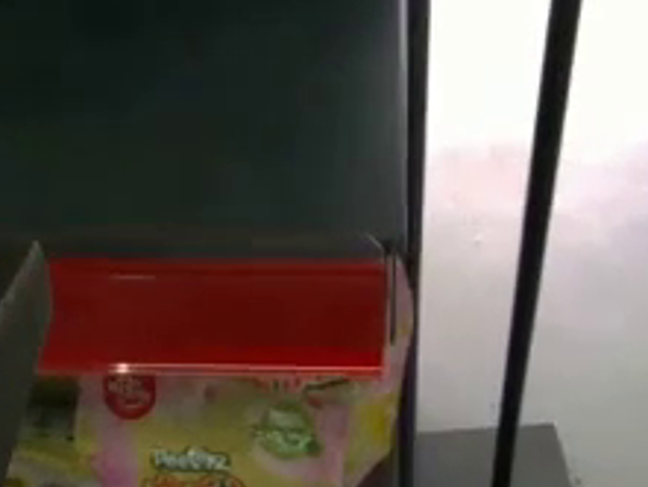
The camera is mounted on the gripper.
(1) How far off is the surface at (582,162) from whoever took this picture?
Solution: 1.79 m.
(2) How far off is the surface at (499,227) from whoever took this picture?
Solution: 1.67 m.
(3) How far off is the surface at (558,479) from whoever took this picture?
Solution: 1.24 m.
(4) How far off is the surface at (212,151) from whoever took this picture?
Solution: 0.34 m.
